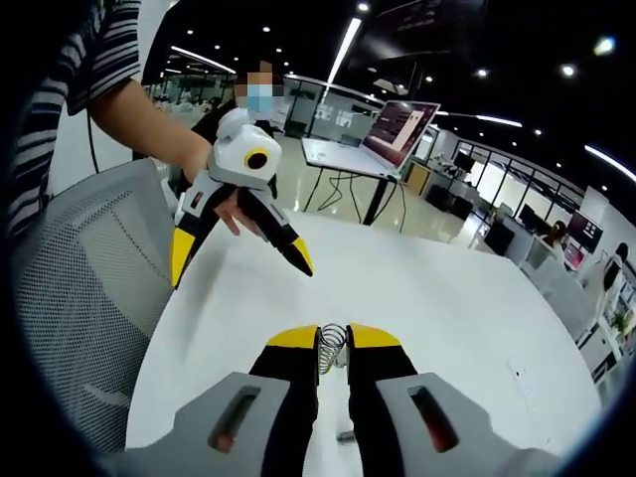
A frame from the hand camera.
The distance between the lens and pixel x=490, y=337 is 294 mm.
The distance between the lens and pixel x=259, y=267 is 326 mm.
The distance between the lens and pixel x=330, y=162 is 487 mm.
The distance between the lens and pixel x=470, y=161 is 3498 mm.
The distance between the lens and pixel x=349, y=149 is 724 mm.
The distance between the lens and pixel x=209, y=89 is 3458 mm.
